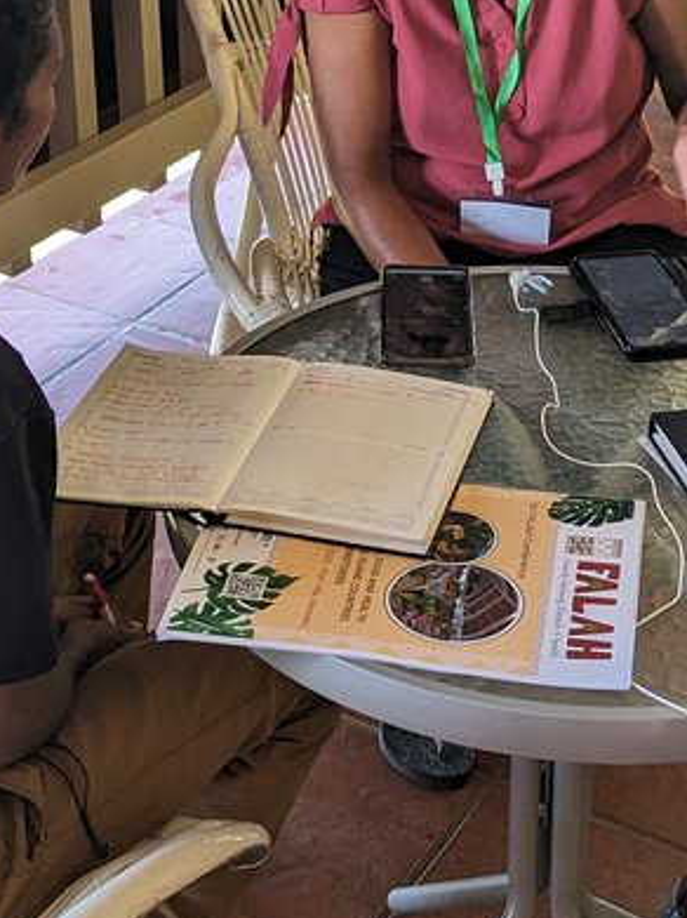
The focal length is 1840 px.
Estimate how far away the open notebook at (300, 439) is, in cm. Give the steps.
Edge pixels: (71, 411), (464, 474)
True span across the line of sight ~ 29.9 cm
Span in the image = sqrt((464 - 71)**2 + (474 - 411)**2) = 398 px
Distance from the camera = focal length * true span / span in the image = 1840 * 29.9 / 398 = 138.2 cm
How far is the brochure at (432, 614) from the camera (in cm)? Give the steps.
Edge pixels: (187, 559), (638, 602)
True span across the line of sight ~ 30.5 cm
Span in the image = sqrt((638 - 187)**2 + (602 - 559)**2) = 453 px
Distance from the camera = focal length * true span / span in the image = 1840 * 30.5 / 453 = 123.9 cm
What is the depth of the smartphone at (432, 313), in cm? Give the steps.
Edge pixels: (426, 268), (426, 372)
True span across the line of sight ~ 9.2 cm
Span in the image = 372 - 268 = 104 px
Distance from the camera = focal length * true span / span in the image = 1840 * 9.2 / 104 = 162.8 cm
